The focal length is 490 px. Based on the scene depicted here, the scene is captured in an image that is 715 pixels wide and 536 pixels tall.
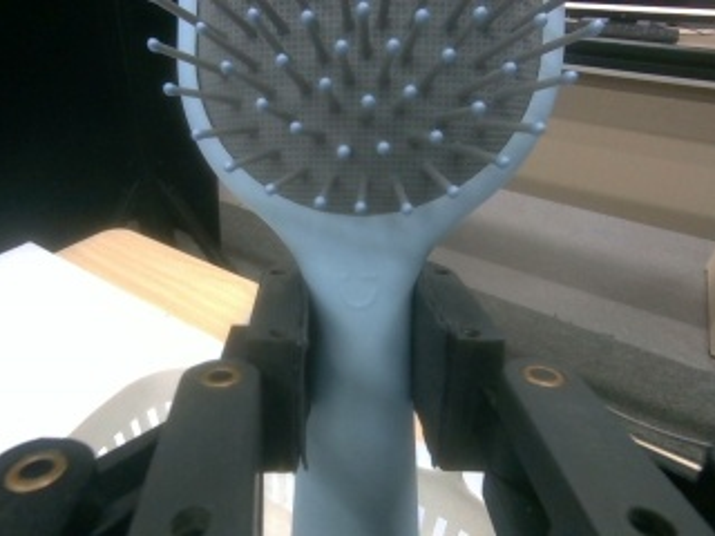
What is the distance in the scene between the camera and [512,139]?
8.6cm

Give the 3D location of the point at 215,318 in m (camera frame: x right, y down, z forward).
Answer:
(-0.120, 0.043, 0.402)

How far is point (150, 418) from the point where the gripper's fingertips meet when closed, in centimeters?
13.5

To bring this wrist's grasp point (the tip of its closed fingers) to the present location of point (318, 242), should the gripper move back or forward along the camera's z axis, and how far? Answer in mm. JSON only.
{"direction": "back", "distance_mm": 23}

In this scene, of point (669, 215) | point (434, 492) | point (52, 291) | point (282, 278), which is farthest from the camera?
point (669, 215)

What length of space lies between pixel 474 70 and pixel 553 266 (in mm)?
1916

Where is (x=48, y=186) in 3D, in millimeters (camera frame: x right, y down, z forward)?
(-677, -179, 1000)

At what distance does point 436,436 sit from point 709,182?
154.9 centimetres

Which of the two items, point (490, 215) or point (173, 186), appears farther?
point (490, 215)

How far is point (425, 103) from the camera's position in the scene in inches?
3.30

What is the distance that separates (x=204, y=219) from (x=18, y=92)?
0.712m

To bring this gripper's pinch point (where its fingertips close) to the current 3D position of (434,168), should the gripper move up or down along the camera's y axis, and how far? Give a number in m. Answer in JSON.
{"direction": "up", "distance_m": 0.024}

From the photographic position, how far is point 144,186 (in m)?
1.352

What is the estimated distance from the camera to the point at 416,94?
0.083m

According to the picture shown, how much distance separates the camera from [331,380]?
93 mm

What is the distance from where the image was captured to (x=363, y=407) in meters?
0.092

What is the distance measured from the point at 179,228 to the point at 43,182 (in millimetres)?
555

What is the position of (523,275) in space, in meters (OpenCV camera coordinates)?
(0.592, 0.028, 1.806)

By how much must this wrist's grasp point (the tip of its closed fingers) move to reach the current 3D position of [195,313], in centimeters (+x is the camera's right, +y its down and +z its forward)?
(-13.7, 3.3, 29.2)

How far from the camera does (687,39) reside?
1331 millimetres

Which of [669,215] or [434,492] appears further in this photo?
[669,215]

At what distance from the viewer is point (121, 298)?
0.401 metres

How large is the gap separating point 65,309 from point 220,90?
14.58 inches

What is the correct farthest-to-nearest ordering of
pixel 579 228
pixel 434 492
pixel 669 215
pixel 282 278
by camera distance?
pixel 579 228
pixel 669 215
pixel 434 492
pixel 282 278

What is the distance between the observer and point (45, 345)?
1.123 feet

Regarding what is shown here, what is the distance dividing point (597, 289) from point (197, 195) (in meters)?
1.393
